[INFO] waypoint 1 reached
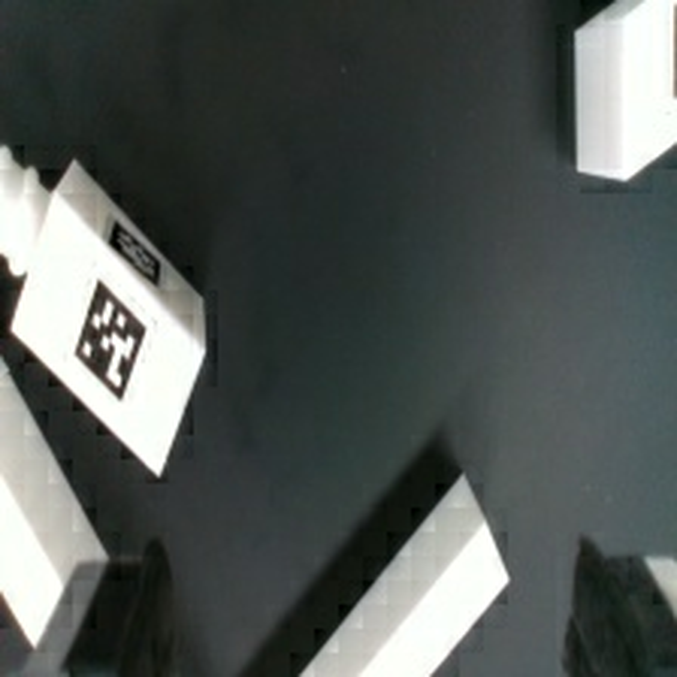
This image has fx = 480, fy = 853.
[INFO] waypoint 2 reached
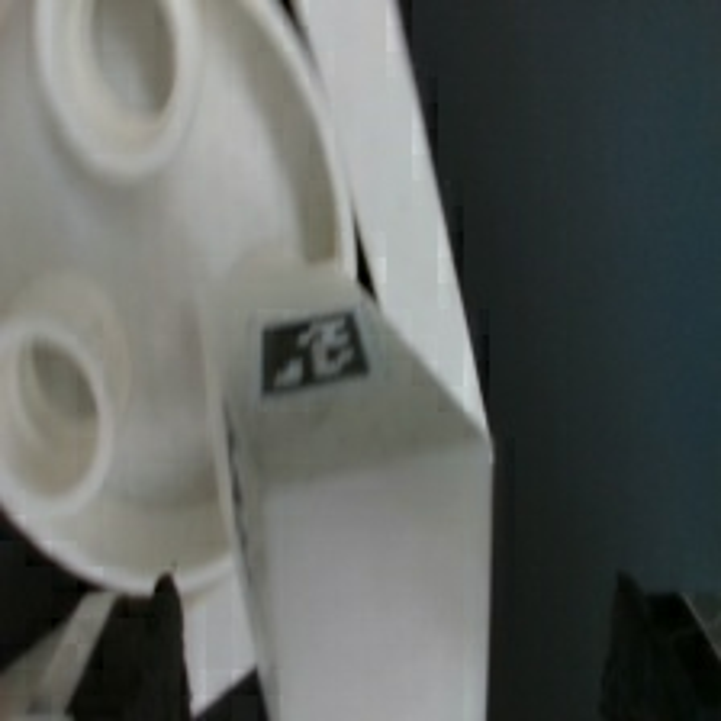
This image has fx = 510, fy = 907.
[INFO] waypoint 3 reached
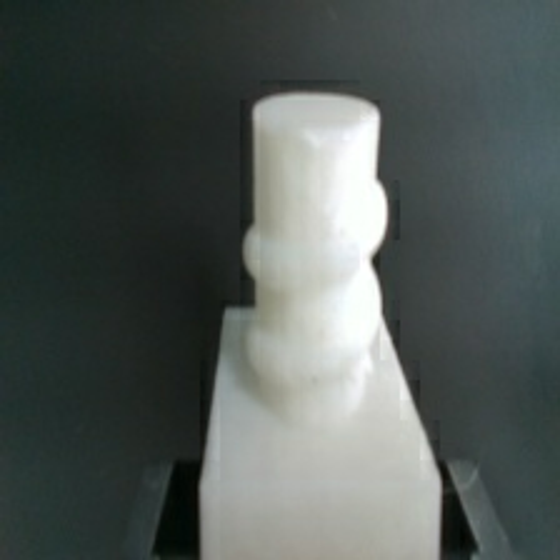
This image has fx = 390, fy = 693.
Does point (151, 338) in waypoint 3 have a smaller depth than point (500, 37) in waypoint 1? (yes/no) Yes
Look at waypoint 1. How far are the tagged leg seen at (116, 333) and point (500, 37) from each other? Roughly 0.175 m
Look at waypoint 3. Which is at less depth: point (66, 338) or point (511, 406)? Point (66, 338)
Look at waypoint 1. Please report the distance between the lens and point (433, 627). Roughly 0.215 m
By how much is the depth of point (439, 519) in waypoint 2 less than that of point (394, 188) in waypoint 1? 0.139 m
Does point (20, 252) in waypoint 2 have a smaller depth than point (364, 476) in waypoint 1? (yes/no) Yes
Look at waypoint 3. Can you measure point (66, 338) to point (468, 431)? Roughly 0.126 m
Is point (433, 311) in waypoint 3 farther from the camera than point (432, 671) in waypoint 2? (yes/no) Yes
